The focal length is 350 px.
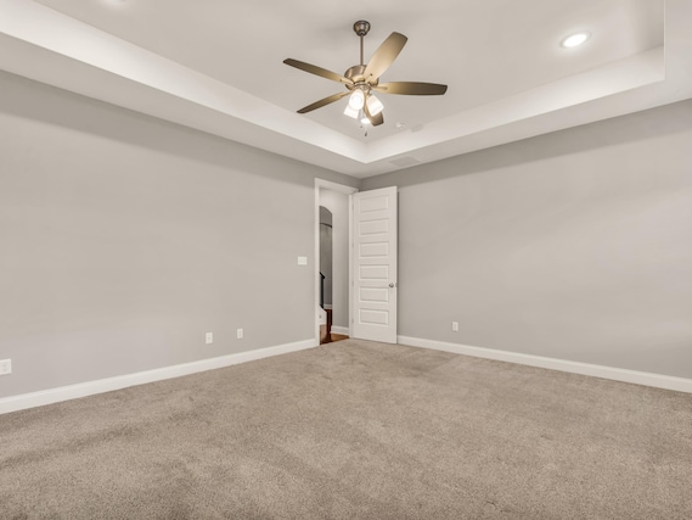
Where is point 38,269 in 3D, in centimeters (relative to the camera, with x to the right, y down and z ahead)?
(-266, 8, 289)

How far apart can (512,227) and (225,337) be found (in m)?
3.88

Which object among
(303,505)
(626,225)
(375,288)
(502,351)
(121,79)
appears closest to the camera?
(303,505)

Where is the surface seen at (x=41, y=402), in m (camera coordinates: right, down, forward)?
(-2.60, 1.21, 2.86)

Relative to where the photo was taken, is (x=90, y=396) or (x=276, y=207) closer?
(x=90, y=396)

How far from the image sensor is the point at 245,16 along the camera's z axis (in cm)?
264

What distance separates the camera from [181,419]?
2.68 metres

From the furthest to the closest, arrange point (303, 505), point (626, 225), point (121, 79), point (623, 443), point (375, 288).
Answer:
point (375, 288) → point (626, 225) → point (121, 79) → point (623, 443) → point (303, 505)

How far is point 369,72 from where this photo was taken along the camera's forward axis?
8.37ft

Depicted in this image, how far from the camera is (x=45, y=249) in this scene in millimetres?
2933

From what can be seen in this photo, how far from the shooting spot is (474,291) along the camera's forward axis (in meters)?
4.88

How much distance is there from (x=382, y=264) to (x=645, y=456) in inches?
151

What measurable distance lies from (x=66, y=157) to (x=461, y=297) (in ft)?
15.8

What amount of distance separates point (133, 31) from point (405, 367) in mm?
4276

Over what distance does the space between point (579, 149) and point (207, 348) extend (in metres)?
4.87

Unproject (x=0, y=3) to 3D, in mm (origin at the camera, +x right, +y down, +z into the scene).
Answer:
(-2397, -1780, 2313)

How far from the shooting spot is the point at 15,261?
2.79 m

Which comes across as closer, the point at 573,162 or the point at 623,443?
the point at 623,443

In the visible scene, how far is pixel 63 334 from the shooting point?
118 inches

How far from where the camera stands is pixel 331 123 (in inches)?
179

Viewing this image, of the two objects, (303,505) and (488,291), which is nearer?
(303,505)

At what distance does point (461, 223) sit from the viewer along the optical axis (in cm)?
503

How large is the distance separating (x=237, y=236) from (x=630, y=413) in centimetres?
426
